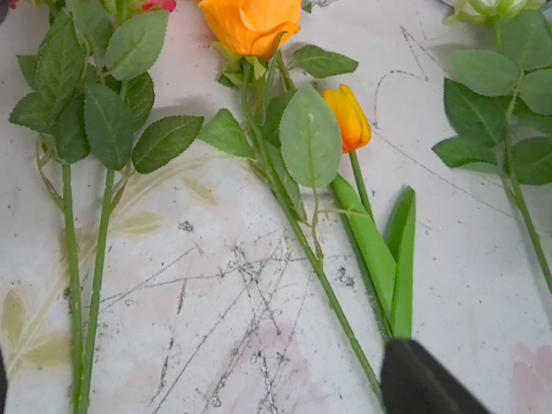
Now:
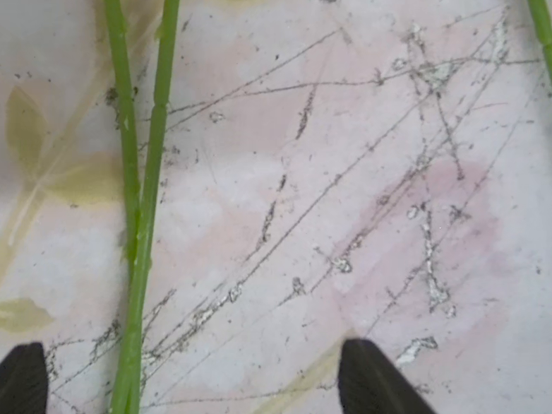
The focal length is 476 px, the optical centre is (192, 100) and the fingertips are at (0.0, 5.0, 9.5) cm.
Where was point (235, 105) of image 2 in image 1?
[140, 294]
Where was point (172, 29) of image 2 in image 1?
[103, 250]
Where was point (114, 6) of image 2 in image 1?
[71, 239]
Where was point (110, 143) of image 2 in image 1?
[65, 323]
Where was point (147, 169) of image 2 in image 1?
[87, 338]
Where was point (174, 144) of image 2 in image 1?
[103, 321]
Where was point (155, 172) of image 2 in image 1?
[92, 340]
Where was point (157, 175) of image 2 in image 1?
[93, 342]
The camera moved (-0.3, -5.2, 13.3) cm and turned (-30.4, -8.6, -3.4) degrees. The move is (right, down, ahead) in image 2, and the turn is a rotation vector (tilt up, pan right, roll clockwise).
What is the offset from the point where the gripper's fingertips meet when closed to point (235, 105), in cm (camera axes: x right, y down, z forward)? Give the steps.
In image 1: (140, 294)
Lens distortion: small, but non-square pixels can throw off triangulation
Depth by eye ≈ 16.1 cm
Right of the camera = (x − centre x) × depth / focal length = (235 − 192) × 16.1 / 476 = 1.5 cm
Down from the camera = (y − centre y) × depth / focal length = (105 − 100) × 16.1 / 476 = 0.2 cm
From the fingertips = (right, down, depth) − fingertips = (1.5, 0.2, 16.1) − (0.0, 5.0, 9.5) = (1.5, -4.8, 6.6) cm
Between the fingers? no
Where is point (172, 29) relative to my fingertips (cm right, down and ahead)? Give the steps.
In image 1: (103, 250)
Lens distortion: small, but non-square pixels can throw off triangulation
Depth by eye ≈ 14.5 cm
Right of the camera ≈ -0.6 cm
Down from the camera ≈ -2.0 cm
From the fingertips = (right, down, depth) − fingertips = (-0.6, -2.0, 14.5) − (0.0, 5.0, 9.5) = (-0.6, -7.0, 5.0) cm
Between the fingers? no
